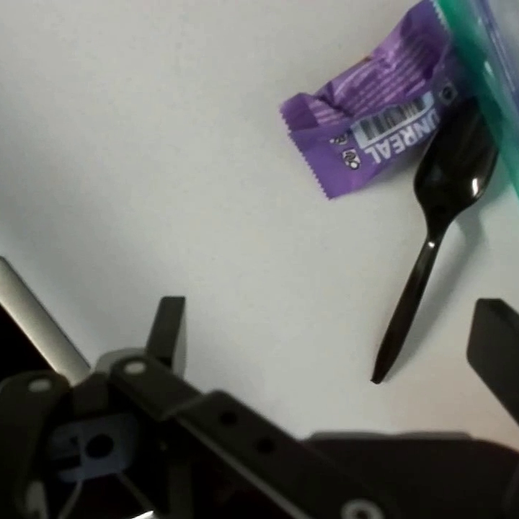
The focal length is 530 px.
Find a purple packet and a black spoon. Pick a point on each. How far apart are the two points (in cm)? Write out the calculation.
Purple packet: at (372, 114), depth ~ 20.8 cm
Black spoon: at (458, 161), depth ~ 21.1 cm
Gap across the image ~ 4.0 cm
Depth gap = 21.1 - 20.8 = 0.3 cm
Straight-line distance = sqrt(gap across the image**2 + depth gap**2) = sqrt(4.0**2 + 0.3**2) = 4.0 cm
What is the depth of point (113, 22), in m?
0.22
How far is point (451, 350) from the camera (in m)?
0.26
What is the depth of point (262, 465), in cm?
8.0
